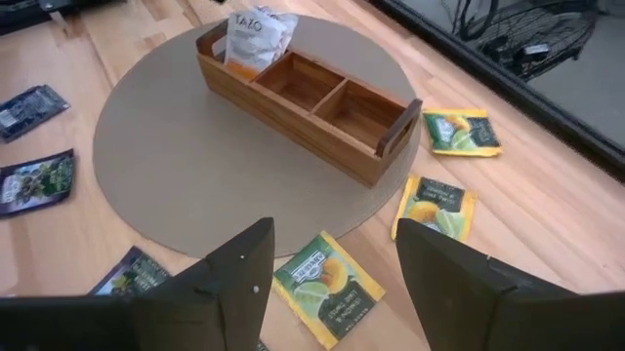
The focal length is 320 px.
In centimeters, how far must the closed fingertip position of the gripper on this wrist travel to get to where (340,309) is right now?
17.2

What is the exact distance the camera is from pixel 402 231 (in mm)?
101

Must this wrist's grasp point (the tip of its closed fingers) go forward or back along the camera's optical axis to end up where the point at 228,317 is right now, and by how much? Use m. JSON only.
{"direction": "back", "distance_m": 0.049}

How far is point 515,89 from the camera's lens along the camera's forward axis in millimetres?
365

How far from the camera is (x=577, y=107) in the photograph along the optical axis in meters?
1.400

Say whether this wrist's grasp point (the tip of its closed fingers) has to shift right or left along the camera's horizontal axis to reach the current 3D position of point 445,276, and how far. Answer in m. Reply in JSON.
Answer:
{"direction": "right", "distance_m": 0.022}

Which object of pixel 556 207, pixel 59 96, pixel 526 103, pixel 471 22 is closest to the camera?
pixel 556 207

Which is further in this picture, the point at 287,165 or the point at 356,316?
the point at 287,165

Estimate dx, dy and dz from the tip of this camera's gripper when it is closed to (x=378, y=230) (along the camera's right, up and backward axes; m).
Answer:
(0.053, -0.030, -0.185)

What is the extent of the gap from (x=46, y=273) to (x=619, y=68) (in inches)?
87.10

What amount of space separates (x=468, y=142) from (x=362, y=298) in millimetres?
204

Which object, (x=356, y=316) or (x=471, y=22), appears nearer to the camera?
(x=356, y=316)

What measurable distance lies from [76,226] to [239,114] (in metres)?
0.200

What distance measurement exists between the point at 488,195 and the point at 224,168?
26.9 cm

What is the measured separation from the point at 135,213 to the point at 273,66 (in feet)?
0.688

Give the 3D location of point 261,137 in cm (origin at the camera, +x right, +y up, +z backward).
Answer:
(-5.5, 4.5, -35.4)

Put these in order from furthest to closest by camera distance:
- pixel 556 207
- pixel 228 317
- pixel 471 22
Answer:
pixel 471 22 > pixel 556 207 > pixel 228 317

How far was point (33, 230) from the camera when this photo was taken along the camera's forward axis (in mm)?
301

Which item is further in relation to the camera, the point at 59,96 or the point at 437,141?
the point at 59,96

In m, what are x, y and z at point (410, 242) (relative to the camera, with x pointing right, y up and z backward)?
(0.030, -0.019, -0.094)

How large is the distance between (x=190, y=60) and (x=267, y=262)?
0.411 meters

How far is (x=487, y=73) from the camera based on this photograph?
383mm

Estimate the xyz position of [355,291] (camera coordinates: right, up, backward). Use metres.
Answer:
(0.038, -0.094, -0.263)

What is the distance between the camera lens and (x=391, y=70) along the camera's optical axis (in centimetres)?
40.8

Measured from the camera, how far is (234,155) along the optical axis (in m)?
0.342

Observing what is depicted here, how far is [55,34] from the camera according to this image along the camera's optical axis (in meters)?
0.468

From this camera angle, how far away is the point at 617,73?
4.934ft
